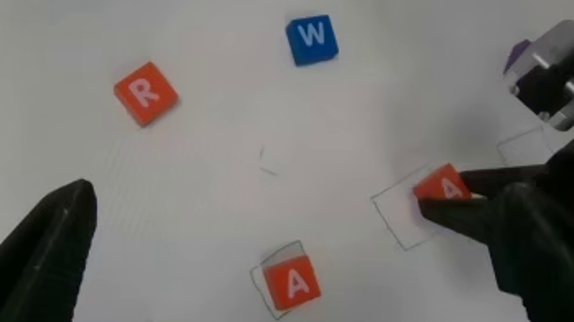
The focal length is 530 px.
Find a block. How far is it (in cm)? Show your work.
Pixel: (310, 32)
Opposite edges: (289, 45), (333, 34)
Size in pixels = sqrt((333 - 289)^2 + (45 - 34)^2) = 45 px
Actual size ≈ 3.3 cm
Depth = focal length * actual size / size in pixels = 530 * 3.3 / 45 = 38.9 cm
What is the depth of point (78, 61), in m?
0.346
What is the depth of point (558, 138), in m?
0.445
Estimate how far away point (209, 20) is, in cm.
37.3
